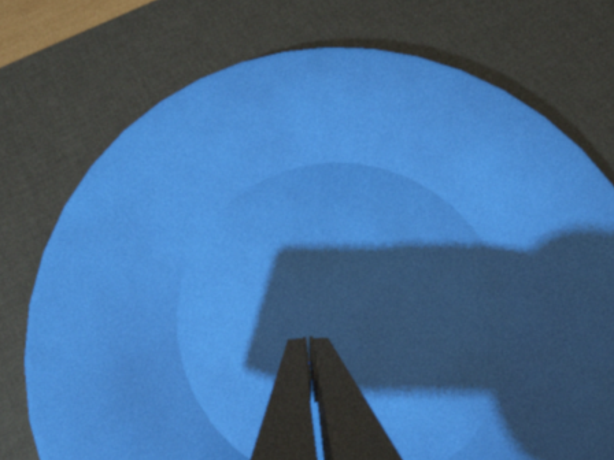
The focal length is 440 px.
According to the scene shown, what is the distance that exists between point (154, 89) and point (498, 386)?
0.676 ft

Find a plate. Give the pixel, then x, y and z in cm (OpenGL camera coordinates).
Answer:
(383, 260), at (3.2, -1.3, -18.5)

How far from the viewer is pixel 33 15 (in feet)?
4.563

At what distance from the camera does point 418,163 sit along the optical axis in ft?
0.659

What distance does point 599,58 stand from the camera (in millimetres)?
235

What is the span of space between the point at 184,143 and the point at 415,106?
0.105 metres

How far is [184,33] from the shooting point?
0.778 ft

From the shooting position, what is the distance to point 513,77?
0.229 metres

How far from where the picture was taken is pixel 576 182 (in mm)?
184

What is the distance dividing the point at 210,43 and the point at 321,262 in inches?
5.34

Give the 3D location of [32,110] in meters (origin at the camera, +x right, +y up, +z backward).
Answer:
(-0.137, 0.059, -0.216)

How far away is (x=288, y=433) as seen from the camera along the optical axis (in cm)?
10.2

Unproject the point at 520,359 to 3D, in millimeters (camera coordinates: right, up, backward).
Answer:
(81, -50, -169)

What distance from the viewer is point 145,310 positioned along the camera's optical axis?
0.171 metres
